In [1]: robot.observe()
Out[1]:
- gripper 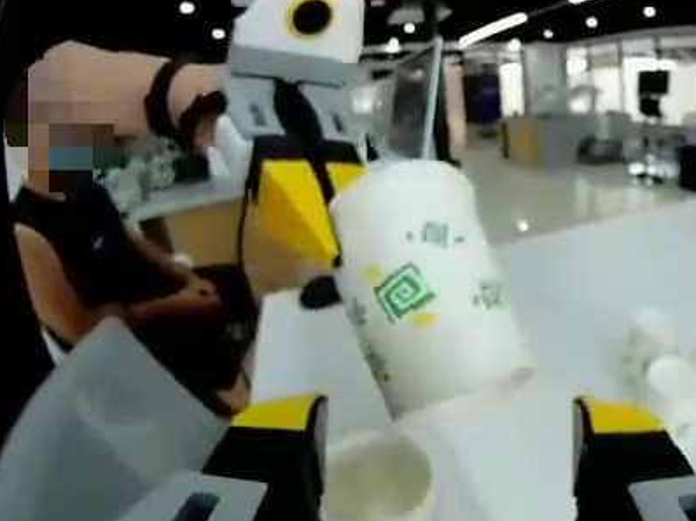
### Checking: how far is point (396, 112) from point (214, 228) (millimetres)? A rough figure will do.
About 1448 millimetres apart.

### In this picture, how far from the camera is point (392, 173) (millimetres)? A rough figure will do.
It's 128 millimetres away.

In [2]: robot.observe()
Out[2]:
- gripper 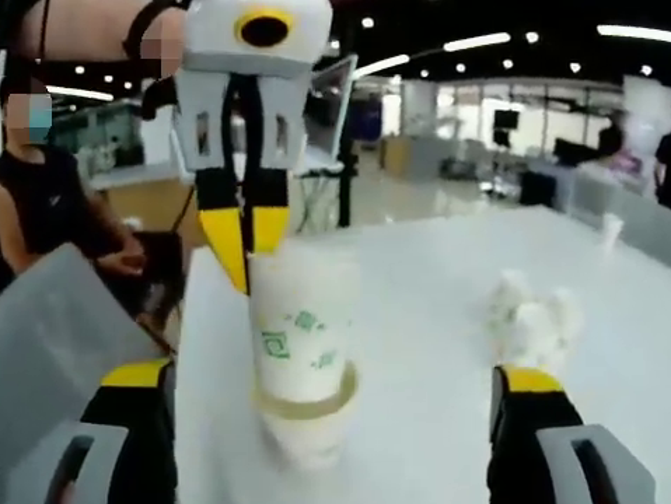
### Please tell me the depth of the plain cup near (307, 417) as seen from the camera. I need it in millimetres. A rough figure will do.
Looks like 156 millimetres.

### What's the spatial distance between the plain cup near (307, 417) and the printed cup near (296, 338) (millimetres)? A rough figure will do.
55 millimetres or so.

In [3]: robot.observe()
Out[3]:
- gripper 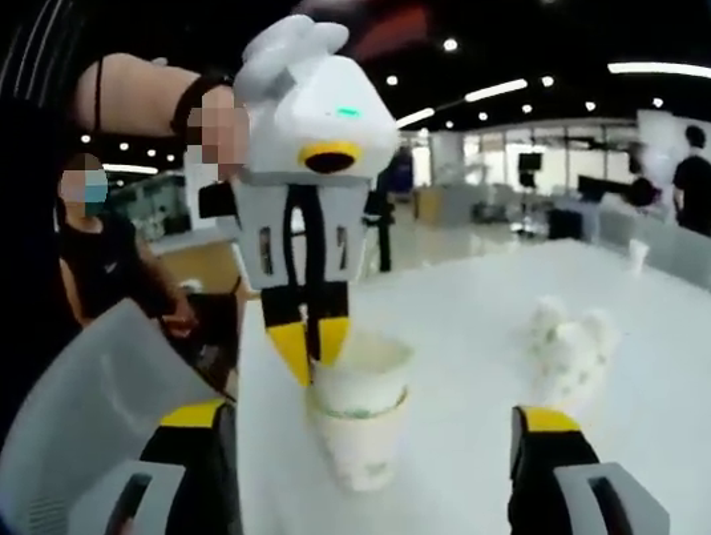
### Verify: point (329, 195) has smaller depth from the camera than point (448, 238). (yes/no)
yes

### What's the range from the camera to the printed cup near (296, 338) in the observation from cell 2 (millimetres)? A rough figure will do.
I'd say 146 millimetres.

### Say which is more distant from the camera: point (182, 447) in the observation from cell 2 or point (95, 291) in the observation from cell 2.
The more distant is point (95, 291) in the observation from cell 2.

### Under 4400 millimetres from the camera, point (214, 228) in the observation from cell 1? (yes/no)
yes

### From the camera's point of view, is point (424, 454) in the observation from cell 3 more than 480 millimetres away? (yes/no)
no

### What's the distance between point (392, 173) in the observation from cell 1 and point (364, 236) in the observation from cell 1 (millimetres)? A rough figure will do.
Straight line: 24 millimetres.

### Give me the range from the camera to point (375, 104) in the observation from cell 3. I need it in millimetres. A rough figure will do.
Close to 110 millimetres.

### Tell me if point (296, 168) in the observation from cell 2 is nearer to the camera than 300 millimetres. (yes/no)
yes

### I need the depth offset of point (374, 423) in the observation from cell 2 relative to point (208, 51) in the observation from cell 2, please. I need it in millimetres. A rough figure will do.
by 127 millimetres

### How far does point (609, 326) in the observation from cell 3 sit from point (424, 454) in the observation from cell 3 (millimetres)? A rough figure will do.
Approximately 258 millimetres.

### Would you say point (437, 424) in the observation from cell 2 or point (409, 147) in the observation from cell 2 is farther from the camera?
That's point (409, 147) in the observation from cell 2.

